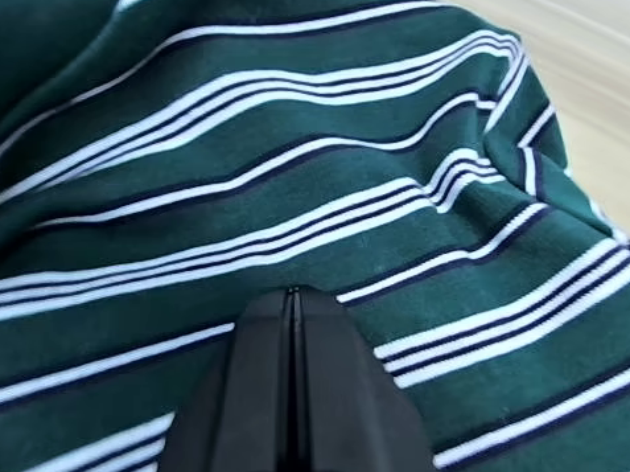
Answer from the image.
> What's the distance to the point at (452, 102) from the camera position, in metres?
around 0.137 metres
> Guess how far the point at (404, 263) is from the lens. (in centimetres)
around 10.7 centimetres
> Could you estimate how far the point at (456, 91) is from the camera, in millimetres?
around 140 millimetres
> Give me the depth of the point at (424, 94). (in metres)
around 0.138 metres
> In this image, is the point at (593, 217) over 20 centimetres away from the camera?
no
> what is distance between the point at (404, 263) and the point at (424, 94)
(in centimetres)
around 6.4 centimetres
